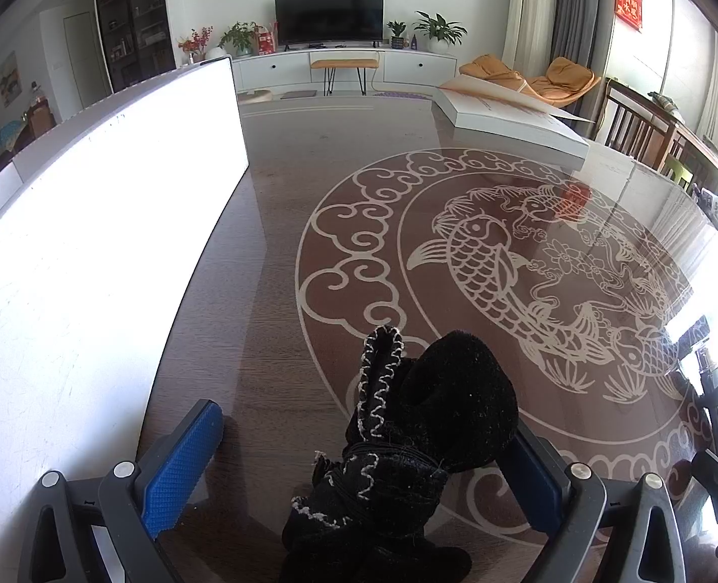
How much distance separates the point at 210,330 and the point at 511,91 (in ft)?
1.531

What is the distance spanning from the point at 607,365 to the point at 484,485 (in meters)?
0.101

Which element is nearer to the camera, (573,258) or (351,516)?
(351,516)

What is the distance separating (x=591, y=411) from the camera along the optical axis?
4.39 inches

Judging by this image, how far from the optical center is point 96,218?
0.081 m

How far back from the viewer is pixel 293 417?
113 millimetres

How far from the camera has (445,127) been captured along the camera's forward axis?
1.068ft

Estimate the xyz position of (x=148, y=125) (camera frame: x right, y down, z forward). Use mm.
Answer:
(-96, -80, 104)

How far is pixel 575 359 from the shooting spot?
130 millimetres

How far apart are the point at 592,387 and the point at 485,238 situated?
113 millimetres

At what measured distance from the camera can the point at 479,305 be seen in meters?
0.152

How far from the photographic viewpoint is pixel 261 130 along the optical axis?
312 mm

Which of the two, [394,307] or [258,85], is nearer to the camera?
[394,307]

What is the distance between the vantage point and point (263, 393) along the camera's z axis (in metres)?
0.119

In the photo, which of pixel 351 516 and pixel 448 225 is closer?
pixel 351 516

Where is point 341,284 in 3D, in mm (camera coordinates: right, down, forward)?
(-9, -4, 158)

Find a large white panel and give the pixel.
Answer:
(82,228)

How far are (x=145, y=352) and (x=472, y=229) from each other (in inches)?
7.89
